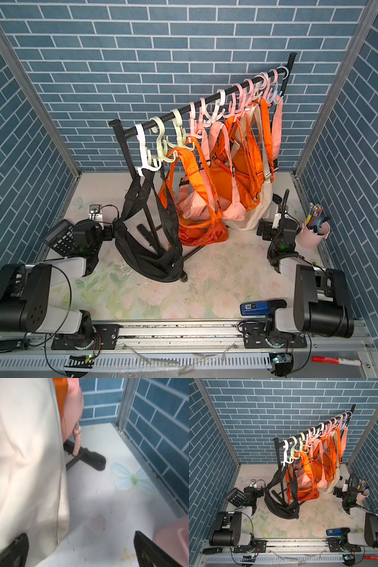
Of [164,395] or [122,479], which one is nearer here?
[122,479]

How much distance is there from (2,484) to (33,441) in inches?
1.59

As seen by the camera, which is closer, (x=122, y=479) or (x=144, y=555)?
(x=144, y=555)

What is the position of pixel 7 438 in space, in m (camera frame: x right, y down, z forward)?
(-0.067, -0.025, 0.073)

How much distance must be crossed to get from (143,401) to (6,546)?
17.93 inches

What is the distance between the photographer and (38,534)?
9.7 cm

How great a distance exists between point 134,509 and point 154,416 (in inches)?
10.33

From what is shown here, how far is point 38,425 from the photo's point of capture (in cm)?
7.6

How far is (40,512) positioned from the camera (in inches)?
3.46

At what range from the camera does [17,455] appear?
7.3 centimetres

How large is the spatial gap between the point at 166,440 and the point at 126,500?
0.197 meters

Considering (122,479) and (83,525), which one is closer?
(83,525)

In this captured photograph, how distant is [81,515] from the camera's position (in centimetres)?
20.5

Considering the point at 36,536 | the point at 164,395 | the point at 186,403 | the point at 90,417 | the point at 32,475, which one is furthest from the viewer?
the point at 90,417

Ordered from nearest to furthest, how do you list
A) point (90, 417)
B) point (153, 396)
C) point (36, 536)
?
point (36, 536) < point (153, 396) < point (90, 417)

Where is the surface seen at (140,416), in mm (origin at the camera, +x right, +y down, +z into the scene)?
(149, -175, 393)

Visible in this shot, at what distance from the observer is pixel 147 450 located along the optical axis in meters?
0.384

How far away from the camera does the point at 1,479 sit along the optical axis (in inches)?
2.86

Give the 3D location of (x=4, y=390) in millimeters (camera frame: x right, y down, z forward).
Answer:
(-65, -55, 68)

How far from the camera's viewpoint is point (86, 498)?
0.231 meters

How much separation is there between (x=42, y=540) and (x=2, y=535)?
0.175 feet

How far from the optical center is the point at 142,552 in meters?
0.086

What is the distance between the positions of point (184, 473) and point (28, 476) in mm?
336
